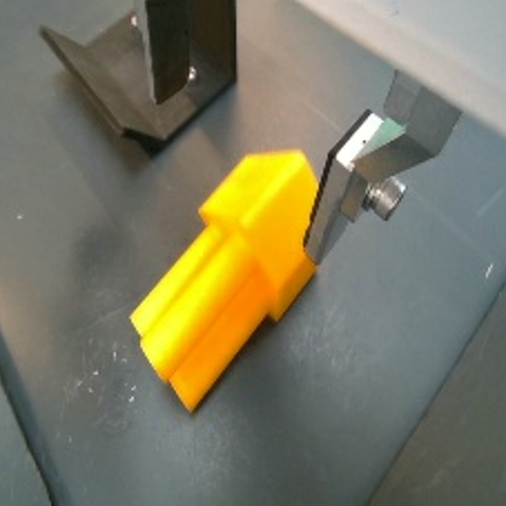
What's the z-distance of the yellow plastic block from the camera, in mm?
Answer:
approximately 165 mm
